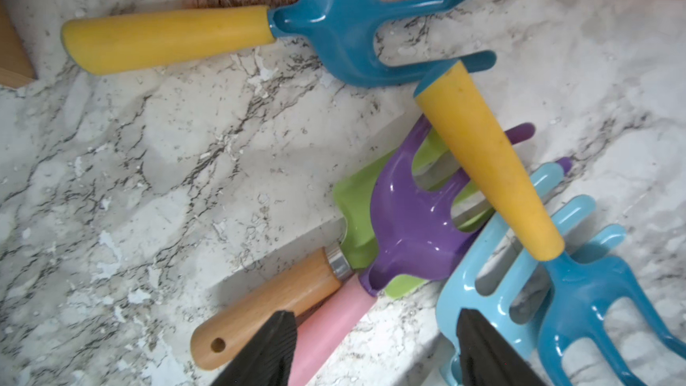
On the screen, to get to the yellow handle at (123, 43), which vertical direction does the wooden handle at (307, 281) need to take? up
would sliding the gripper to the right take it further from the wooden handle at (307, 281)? yes
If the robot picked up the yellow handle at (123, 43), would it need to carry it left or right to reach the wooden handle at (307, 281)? right
